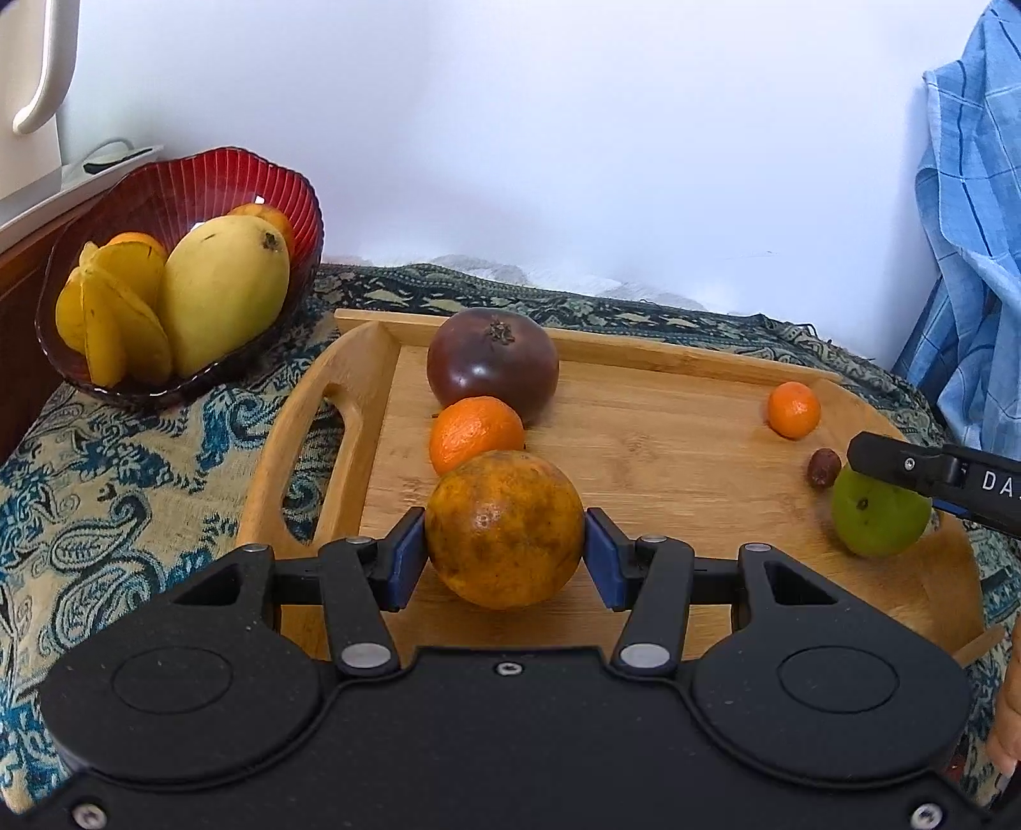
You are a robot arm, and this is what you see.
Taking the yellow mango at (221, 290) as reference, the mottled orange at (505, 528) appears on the right side in the photo.
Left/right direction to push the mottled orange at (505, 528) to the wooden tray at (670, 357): right.
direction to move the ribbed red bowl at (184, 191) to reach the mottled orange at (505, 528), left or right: right
